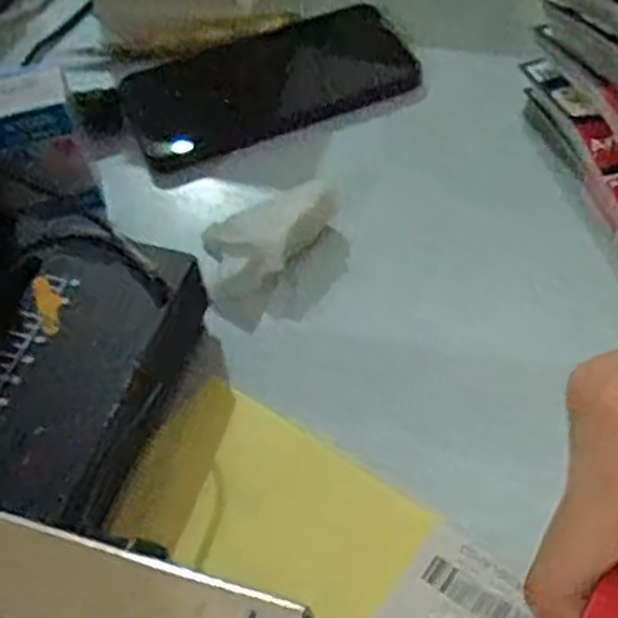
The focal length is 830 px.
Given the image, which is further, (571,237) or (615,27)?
(571,237)

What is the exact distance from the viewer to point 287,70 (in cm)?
48.2

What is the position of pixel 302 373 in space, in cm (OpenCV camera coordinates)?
(-0.3, 2.9, 37.9)

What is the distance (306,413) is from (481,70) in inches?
9.28

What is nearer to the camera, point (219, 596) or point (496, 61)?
point (219, 596)

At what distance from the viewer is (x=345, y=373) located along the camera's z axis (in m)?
0.377

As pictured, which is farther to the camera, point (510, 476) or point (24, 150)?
point (24, 150)

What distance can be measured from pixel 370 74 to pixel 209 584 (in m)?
0.342

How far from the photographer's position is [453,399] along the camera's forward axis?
0.363 m

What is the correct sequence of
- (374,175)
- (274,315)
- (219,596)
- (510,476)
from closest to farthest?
(219,596)
(510,476)
(274,315)
(374,175)

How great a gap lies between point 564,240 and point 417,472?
0.474 feet

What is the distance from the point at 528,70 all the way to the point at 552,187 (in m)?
0.064

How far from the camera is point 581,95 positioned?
0.394 metres

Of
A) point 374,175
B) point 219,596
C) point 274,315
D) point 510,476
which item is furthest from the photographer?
point 374,175

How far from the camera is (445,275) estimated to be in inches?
15.96

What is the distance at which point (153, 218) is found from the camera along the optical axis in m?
0.436

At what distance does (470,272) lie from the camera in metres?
0.405

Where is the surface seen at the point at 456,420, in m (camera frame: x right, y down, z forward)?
(0.064, 0.048, 0.358)

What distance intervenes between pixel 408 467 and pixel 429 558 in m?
0.041

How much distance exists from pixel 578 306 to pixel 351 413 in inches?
4.69

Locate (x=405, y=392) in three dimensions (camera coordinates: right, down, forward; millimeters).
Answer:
(43, 37, 369)

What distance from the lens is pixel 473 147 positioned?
449 millimetres

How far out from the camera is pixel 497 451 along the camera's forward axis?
0.346 metres
